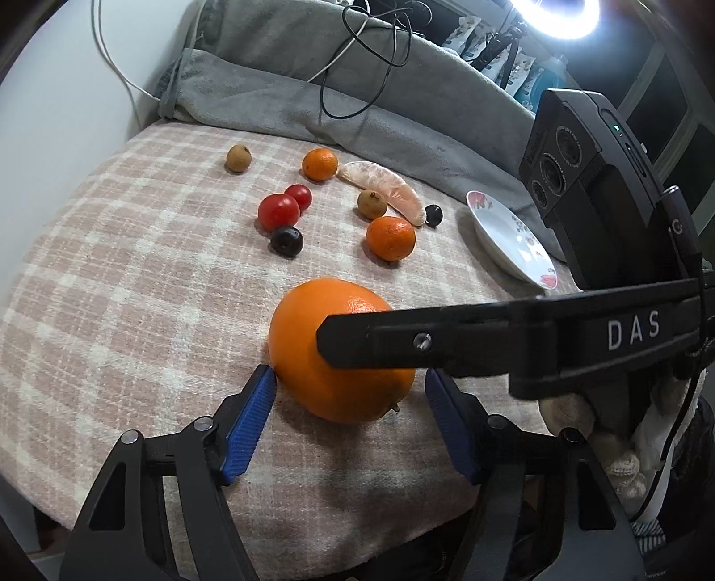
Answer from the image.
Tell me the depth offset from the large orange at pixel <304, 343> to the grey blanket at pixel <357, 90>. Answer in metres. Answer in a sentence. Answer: My estimate is 0.202 metres.
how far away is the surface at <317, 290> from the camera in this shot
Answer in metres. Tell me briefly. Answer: Depth: 0.114 metres.
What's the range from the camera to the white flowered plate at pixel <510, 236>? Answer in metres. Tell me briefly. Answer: Roughly 0.374 metres.
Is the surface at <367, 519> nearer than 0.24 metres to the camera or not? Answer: Yes
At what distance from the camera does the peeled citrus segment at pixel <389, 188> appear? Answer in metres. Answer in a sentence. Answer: I'd estimate 0.285 metres.
